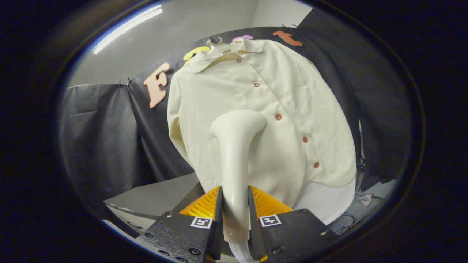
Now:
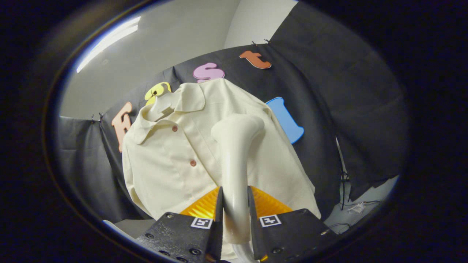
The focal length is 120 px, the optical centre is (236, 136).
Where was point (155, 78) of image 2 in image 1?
[192, 45]
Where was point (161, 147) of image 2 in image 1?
[223, 73]
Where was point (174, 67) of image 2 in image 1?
[211, 37]
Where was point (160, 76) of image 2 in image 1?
[197, 43]
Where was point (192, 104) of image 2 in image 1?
[252, 49]
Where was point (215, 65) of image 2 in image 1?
[251, 37]
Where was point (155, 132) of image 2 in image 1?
[218, 64]
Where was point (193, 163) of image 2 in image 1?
[256, 85]
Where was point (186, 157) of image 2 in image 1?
[249, 81]
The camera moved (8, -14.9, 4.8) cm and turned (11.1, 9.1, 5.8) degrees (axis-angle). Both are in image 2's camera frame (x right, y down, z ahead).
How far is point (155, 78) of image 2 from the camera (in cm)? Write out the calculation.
Match in image 1: (192, 45)
Lens distortion: too large to triangulate
Estimated depth ≈ 64.7 cm
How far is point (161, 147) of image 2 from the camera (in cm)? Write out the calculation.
Match in image 1: (223, 73)
Lens distortion: too large to triangulate
Estimated depth ≈ 23.3 cm
